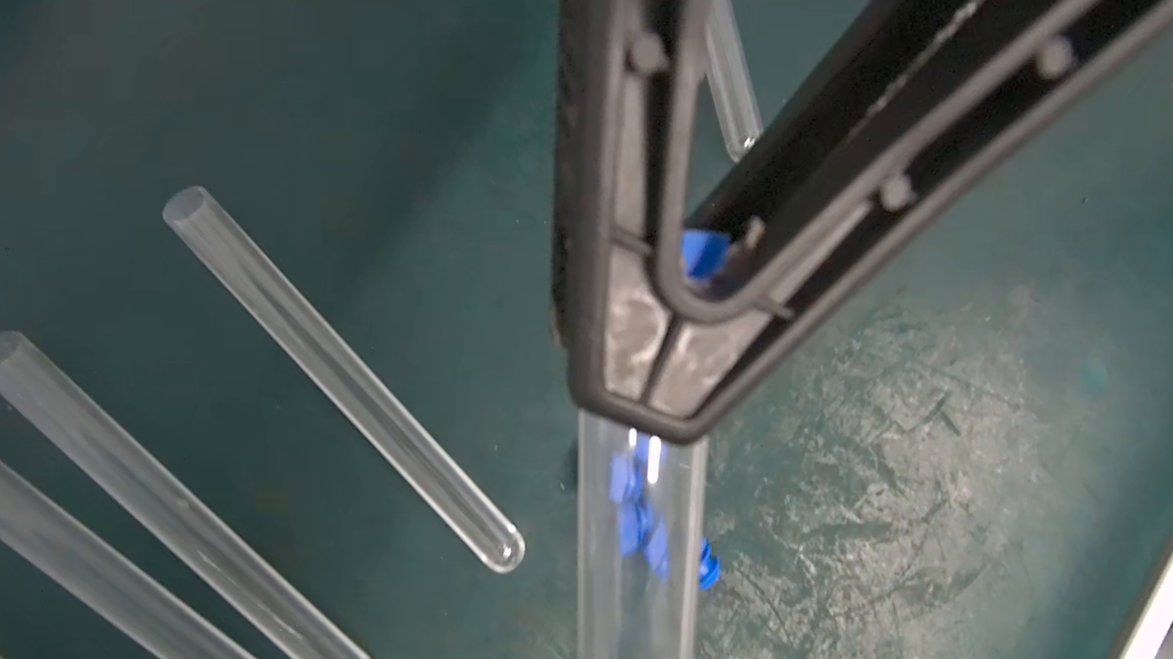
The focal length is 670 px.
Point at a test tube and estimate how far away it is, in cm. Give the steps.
Pixel: (204, 225)
Edges: (175, 194), (516, 566)
Size in pixels = sqrt((516 - 175)^2 + (566 - 194)^2) = 505 px
True size: about 15.6 cm
Distance = focal length * true size / size in pixels = 670 * 15.6 / 505 = 20.7 cm
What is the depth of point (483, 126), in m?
0.226
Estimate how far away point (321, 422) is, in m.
0.214
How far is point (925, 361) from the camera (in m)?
0.236
